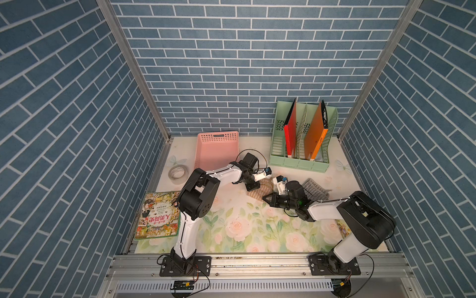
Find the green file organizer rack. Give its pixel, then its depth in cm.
(305, 113), 105.1 cm
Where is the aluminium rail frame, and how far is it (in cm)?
(231, 275), 73.8 cm
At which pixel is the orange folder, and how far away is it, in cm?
(315, 135), 86.5 cm
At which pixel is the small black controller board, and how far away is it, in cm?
(177, 284), 72.6 cm
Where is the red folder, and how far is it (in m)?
(290, 125), 0.888 m
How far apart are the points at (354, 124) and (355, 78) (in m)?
0.299
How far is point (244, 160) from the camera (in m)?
0.823
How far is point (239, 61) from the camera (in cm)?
88.6
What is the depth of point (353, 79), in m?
0.959
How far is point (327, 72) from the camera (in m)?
0.932
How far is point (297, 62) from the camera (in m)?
0.887
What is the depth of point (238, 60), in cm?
88.2
